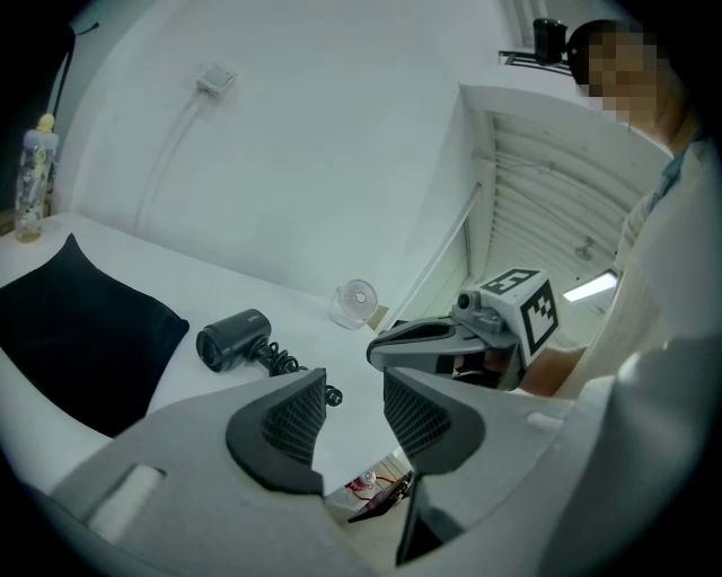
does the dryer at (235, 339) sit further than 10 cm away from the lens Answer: Yes
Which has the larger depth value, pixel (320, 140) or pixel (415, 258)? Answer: pixel (415, 258)
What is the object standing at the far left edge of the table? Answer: It is a clear bottle with a yellow top.
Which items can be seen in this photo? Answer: A black cloth, a hair dryer, a small white fan, a bottle, two grippers, a wall socket and a person.
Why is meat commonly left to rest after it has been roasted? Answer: Resting allows the juices to redistribute, so that the meat stays moist when it is carved.
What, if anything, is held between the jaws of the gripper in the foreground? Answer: The gripper in the foreground is not holding anything, as its jaws are open and empty.
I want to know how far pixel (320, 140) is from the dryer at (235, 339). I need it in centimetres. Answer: 69.4
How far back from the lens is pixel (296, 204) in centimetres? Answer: 60.0
